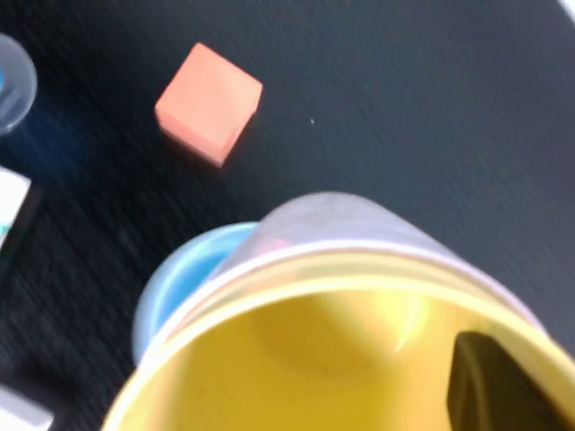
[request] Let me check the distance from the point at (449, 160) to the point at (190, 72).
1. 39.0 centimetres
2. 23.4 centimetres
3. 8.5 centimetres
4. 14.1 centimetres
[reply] 4.
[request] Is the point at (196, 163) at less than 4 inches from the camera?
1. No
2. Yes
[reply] 1.
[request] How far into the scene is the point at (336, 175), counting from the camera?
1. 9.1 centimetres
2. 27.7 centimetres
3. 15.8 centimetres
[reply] 2.
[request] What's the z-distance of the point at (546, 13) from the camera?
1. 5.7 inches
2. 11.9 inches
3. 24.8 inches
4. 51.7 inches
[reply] 2.
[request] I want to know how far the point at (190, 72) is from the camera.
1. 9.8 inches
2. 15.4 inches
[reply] 1.
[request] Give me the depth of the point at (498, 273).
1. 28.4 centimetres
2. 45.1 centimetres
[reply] 1.
